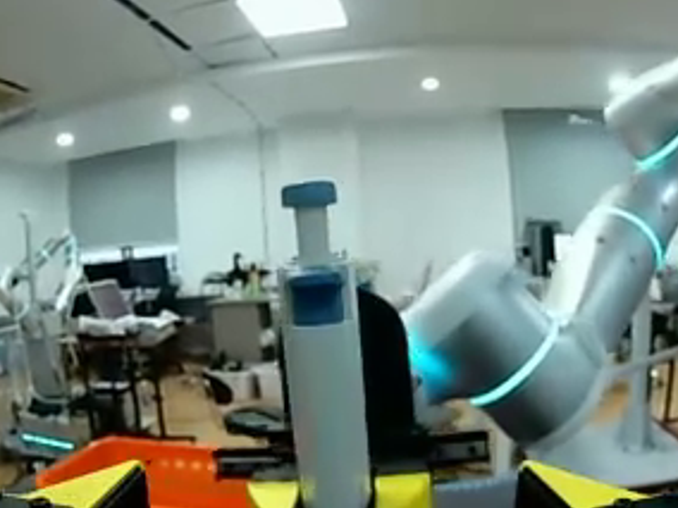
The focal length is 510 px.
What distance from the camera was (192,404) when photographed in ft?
11.636

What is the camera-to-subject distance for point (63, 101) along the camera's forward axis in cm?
397.4

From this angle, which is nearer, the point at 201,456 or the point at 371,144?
the point at 201,456

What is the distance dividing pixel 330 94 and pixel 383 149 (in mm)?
965

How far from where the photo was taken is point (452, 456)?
0.225 metres

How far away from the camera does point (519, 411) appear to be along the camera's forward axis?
1.247ft

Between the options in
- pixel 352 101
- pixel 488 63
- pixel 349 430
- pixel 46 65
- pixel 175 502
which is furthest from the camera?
pixel 352 101

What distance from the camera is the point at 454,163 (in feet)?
16.820

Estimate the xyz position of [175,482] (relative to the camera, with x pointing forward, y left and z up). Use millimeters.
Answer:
(524, 189, -264)

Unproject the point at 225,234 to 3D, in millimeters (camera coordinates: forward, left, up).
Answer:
(5503, 1245, 216)

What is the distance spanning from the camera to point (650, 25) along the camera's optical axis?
9.619 feet

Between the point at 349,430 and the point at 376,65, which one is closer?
the point at 349,430

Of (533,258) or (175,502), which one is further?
(533,258)

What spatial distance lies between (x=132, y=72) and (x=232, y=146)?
6.286 ft

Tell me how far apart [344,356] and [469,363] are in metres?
0.260

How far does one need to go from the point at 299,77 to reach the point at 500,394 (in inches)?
155.80

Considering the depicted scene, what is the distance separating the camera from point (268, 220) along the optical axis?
17.875 feet

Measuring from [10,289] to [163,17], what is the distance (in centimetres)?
191.1

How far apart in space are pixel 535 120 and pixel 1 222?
19.619ft

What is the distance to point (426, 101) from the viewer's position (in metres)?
4.833

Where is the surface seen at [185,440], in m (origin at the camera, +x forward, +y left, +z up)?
(2.750, 0.906, -1.091)

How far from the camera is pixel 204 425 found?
308.3cm

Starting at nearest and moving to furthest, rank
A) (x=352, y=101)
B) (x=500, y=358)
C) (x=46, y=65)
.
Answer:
(x=500, y=358) < (x=46, y=65) < (x=352, y=101)
